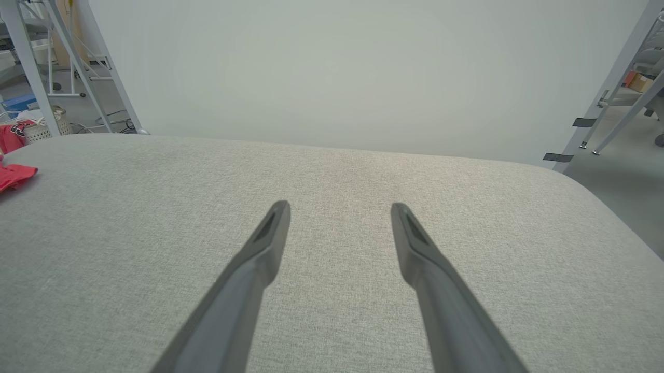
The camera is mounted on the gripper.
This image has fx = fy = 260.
Relative to the camera, the spot at pixel (x=122, y=60) sits at a depth of 65 centimetres.
Seen from the camera, the spot at pixel (x=355, y=210) lies at a depth of 31 centimetres.
The spot at pixel (x=409, y=248) is at a depth of 8 centimetres.
The vector from the spot at pixel (x=409, y=248) to the spot at pixel (x=585, y=86) has a length of 69 centimetres.
The spot at pixel (x=543, y=101) sits 54 centimetres from the camera.
From where the picture was taken, the spot at pixel (x=184, y=177) is about 35 centimetres away.
Looking at the spot at pixel (x=204, y=247) and the spot at pixel (x=585, y=86), what sits nearer the lens is the spot at pixel (x=204, y=247).
